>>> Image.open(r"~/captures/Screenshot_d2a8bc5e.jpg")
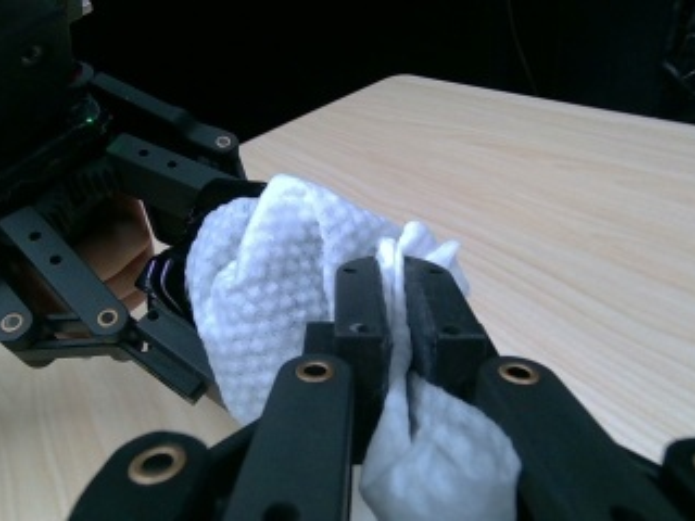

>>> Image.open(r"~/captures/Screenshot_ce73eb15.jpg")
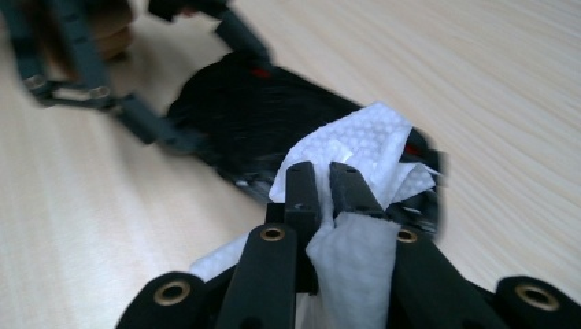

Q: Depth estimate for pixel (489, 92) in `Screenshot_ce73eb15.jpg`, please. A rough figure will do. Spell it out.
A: Two hundred fifteen millimetres
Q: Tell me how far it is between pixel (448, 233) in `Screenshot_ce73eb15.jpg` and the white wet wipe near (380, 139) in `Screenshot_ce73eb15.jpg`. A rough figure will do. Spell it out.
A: Eighty-four millimetres
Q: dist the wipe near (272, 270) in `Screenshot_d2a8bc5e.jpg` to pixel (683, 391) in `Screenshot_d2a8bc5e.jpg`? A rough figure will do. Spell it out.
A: Two hundred fifteen millimetres
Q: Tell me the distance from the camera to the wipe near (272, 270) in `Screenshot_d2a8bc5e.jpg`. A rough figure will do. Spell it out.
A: Ninety-nine millimetres
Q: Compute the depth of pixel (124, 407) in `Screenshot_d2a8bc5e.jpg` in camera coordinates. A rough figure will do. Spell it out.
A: Two hundred seventy-two millimetres
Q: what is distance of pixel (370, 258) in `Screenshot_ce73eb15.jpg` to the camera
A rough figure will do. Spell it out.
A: Sixty-one millimetres
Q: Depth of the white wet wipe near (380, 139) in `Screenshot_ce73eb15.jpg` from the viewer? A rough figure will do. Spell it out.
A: One hundred one millimetres
